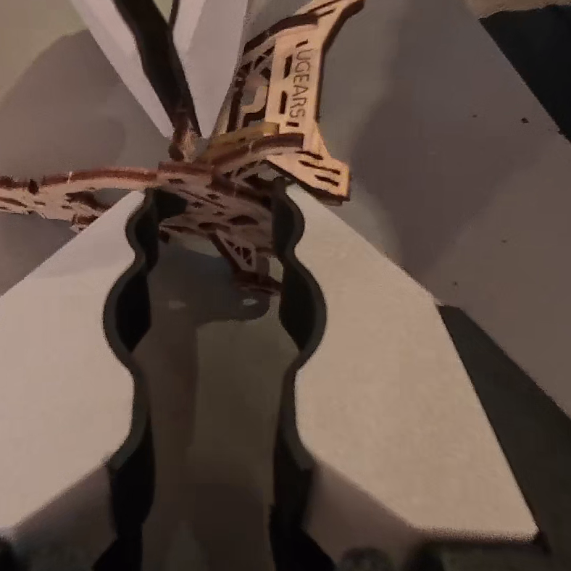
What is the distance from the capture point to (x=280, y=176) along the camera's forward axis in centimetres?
13.4

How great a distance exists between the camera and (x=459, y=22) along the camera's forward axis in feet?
0.86

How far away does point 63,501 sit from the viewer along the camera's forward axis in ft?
0.21

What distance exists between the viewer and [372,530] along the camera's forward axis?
0.07 meters

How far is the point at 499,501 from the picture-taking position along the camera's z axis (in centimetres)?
7.0

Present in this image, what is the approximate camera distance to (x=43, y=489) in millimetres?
65

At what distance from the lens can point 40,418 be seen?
0.238 feet
